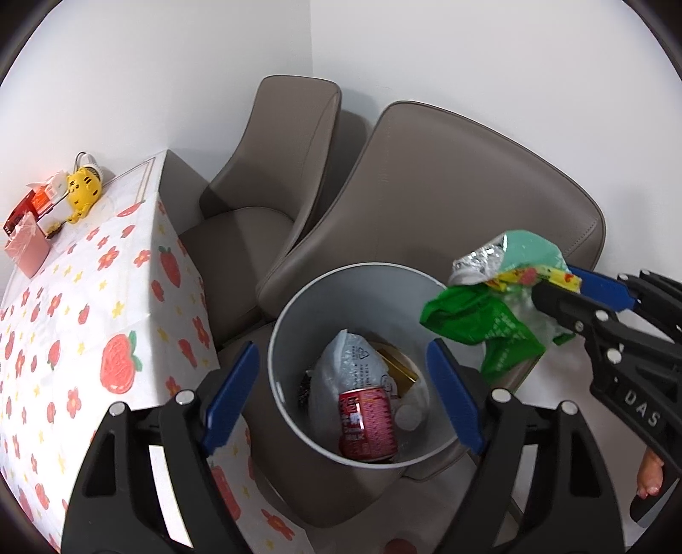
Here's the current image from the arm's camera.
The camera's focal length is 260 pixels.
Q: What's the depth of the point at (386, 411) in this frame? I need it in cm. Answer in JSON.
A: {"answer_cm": 27.4}
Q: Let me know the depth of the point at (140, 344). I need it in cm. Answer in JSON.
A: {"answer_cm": 22.9}
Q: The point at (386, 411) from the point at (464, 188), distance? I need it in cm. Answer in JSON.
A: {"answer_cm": 30.8}
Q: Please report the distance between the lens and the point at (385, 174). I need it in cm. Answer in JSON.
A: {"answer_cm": 39.7}
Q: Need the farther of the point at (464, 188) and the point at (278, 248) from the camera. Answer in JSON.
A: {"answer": "point at (278, 248)"}
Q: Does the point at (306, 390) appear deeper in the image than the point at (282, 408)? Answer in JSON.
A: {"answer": true}
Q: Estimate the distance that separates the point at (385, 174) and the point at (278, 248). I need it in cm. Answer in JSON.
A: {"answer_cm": 41.0}
